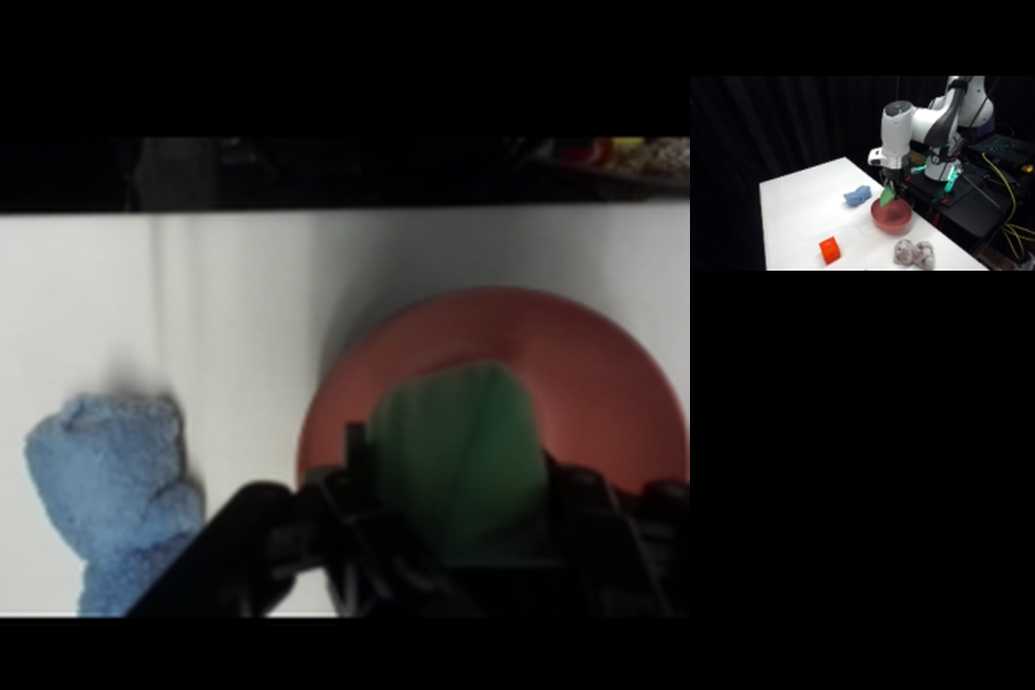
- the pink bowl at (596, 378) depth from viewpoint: 22.0 centimeters
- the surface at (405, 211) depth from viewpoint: 24.9 centimeters
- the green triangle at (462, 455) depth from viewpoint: 11.7 centimeters
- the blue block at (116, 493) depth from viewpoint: 23.2 centimeters
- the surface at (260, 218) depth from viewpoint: 25.6 centimeters
